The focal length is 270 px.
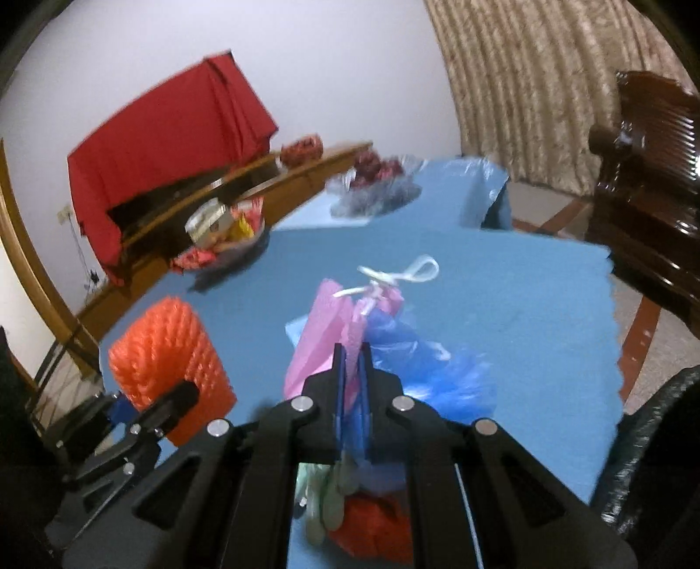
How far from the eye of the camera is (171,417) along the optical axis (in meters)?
0.111

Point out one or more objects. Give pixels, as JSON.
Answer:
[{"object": "white cord handle", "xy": [385, 277]}]

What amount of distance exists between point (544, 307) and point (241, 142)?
134.6 centimetres

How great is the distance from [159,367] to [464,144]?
2685mm

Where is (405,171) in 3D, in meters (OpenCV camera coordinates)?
(0.145, -0.307, 0.662)

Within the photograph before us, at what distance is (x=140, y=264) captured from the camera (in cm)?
109.5

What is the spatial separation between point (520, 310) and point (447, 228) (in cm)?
23.0

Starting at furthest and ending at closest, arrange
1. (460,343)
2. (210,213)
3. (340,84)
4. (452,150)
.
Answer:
(452,150), (340,84), (210,213), (460,343)

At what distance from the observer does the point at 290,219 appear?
83.2 centimetres

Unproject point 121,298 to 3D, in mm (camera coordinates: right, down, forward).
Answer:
(-1242, 65, 1052)

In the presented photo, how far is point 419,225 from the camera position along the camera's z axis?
53.4 cm

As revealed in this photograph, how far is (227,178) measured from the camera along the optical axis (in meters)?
1.098

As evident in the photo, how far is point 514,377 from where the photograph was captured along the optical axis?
0.229 m

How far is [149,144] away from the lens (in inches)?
35.66

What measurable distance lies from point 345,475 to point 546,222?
1633 millimetres

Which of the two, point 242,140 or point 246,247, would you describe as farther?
point 242,140

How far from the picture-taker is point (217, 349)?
1.380 ft

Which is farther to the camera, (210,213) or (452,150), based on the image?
(452,150)
